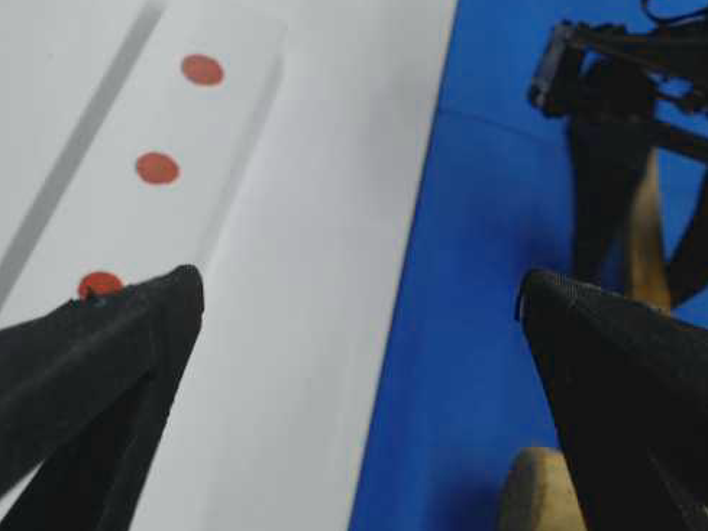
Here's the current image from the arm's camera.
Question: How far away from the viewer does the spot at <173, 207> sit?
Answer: 35.3 cm.

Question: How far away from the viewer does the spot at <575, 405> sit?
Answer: 14.1 cm.

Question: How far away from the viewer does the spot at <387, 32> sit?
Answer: 45.5 cm.

